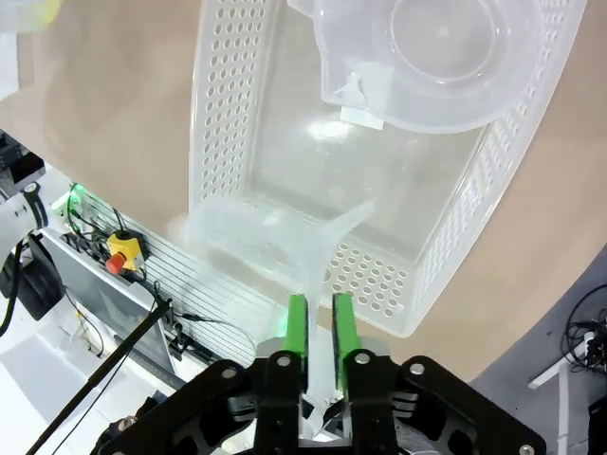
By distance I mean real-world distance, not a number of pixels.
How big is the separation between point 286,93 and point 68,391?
1.244 m

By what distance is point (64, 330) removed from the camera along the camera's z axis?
1173mm

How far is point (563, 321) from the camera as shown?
1185 millimetres

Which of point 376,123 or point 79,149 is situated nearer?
point 376,123

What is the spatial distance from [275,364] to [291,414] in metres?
0.023

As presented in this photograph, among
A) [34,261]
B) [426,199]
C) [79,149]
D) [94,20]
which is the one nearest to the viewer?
[426,199]

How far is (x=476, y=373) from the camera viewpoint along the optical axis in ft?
1.162

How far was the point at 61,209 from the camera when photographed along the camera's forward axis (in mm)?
747

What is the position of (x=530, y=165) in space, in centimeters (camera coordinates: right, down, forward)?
(17.4, -5.1, 22.2)

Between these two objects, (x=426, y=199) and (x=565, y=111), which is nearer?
(x=565, y=111)

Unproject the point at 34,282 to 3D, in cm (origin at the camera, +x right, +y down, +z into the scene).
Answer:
(-210.5, 39.8, 205.8)

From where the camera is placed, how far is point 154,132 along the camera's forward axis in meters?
0.368

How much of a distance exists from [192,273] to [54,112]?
17.76 inches

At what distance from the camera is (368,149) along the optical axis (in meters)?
0.276

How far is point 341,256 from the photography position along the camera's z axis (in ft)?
1.054

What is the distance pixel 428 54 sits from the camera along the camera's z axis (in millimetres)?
216

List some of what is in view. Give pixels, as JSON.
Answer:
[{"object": "blurred clear funnel", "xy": [257, 238]}, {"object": "beaker", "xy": [446, 57]}]

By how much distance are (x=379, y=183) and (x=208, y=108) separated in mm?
154
